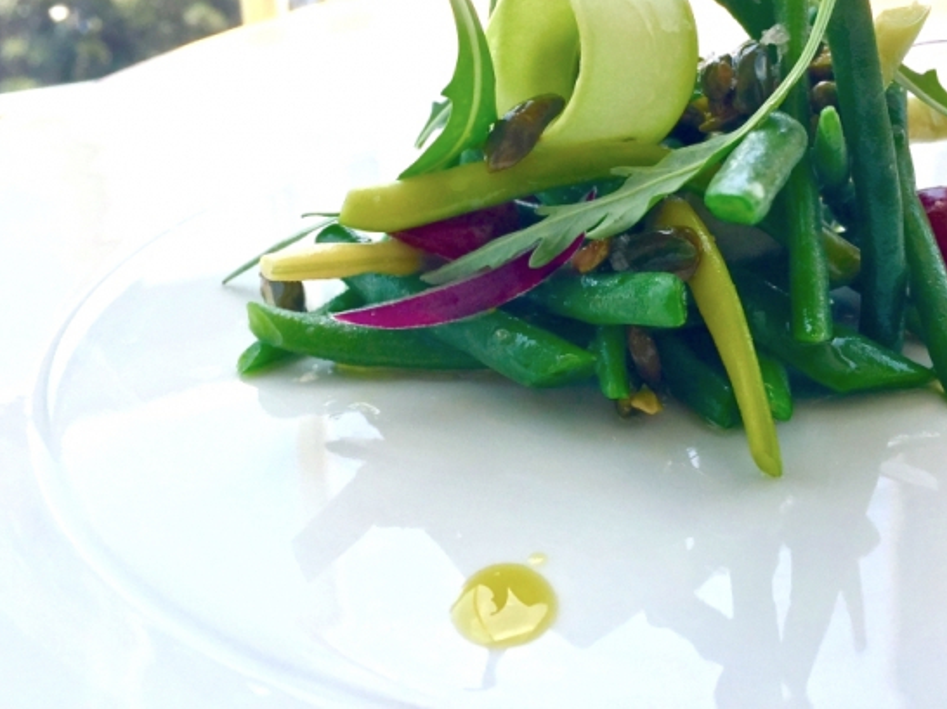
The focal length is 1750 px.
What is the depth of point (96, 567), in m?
0.234
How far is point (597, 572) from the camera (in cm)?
23.4
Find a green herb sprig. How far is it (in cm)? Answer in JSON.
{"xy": [639, 181], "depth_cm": 27.0}
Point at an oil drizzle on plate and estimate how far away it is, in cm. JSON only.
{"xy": [503, 605], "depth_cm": 22.8}
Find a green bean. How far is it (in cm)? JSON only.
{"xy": [864, 127], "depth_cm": 27.5}
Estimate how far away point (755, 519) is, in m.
0.242
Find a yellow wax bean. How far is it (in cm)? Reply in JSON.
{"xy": [729, 333], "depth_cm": 26.4}
